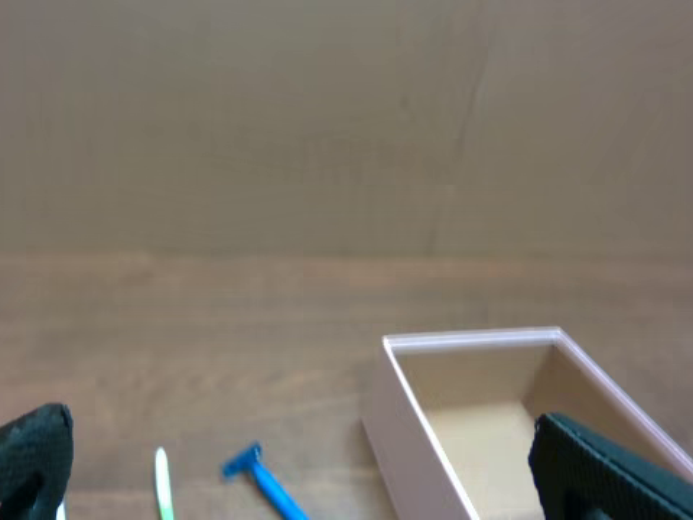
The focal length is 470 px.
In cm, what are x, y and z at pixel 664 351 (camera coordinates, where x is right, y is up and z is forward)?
(42.3, -12.3, 66.1)

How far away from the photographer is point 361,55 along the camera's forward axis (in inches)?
22.96

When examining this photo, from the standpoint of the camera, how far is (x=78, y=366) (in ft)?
1.496

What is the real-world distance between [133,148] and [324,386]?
1.227 feet

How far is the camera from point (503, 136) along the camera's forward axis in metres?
0.698

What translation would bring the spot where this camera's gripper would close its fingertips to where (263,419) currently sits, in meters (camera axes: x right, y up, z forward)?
(-0.071, -0.119, 0.349)

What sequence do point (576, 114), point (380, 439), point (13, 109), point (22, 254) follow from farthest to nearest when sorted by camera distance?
point (576, 114) → point (22, 254) → point (13, 109) → point (380, 439)

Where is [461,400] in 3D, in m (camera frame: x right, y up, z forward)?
(0.116, -0.144, 0.491)

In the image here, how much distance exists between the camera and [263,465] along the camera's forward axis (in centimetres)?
40.1

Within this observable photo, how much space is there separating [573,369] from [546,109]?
40.4 centimetres

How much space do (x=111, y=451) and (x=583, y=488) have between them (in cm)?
40.5

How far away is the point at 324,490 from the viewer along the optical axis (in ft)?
1.289

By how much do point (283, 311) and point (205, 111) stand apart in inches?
10.53

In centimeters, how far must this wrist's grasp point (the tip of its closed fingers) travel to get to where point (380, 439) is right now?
34.8

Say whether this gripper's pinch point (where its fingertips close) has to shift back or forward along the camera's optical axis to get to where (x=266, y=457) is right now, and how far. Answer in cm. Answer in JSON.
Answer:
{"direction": "forward", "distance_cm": 31.4}

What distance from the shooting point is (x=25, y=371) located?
1.430 ft

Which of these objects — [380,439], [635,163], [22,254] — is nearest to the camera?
[380,439]

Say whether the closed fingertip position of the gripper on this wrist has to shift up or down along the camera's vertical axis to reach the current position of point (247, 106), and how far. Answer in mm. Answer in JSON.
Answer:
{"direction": "up", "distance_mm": 227}

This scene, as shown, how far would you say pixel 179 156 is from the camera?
589 millimetres

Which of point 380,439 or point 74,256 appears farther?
point 74,256

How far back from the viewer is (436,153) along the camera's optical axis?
685 millimetres

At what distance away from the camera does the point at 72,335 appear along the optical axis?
49.0cm

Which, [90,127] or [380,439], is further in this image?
[90,127]

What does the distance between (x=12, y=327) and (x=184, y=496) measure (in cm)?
29.0

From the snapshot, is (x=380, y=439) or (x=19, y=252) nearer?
(x=380, y=439)

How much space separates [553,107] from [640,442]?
0.479m

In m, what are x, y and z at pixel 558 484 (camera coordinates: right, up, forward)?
(0.039, -0.041, 0.089)
